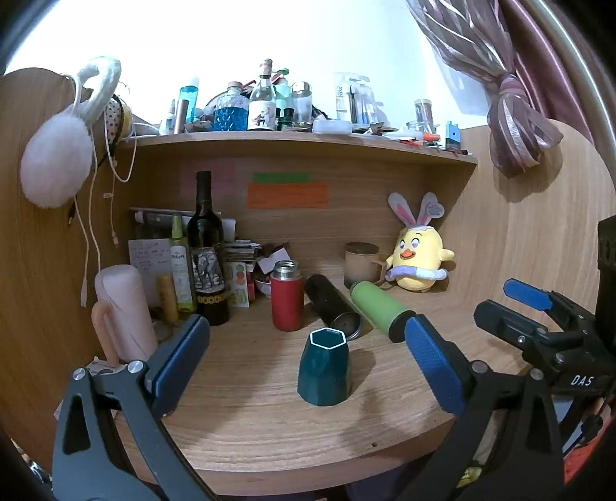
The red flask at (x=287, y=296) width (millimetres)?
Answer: About 59 mm.
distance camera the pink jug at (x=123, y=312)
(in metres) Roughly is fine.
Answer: It's 0.25 m away.
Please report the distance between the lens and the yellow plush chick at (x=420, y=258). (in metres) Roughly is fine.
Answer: The yellow plush chick at (x=420, y=258) sits about 0.55 m away.
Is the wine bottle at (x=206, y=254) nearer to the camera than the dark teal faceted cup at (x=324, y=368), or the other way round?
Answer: The closer one is the dark teal faceted cup.
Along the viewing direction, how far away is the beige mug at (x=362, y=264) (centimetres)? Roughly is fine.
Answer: 58 cm, roughly.
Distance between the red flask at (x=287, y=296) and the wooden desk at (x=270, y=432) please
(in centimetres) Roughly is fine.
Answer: I get 24 cm.
